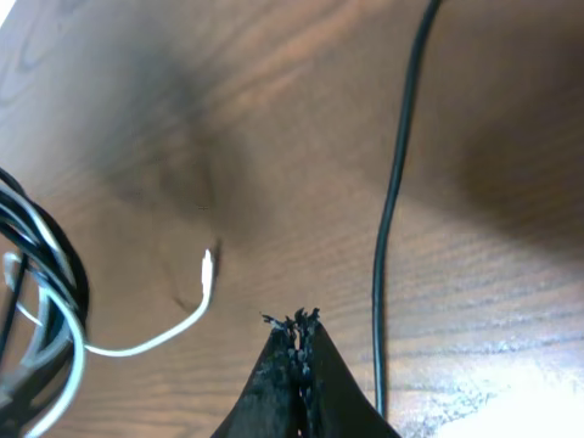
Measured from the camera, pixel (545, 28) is sixteen centimetres away.
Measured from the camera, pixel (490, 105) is seventeen centimetres away.
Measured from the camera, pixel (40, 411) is sixteen centimetres away.
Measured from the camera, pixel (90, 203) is thirty-five centimetres away.
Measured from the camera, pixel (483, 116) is seventeen centimetres away.
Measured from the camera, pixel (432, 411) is seventeen centimetres away.
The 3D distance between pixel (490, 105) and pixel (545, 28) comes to three centimetres.
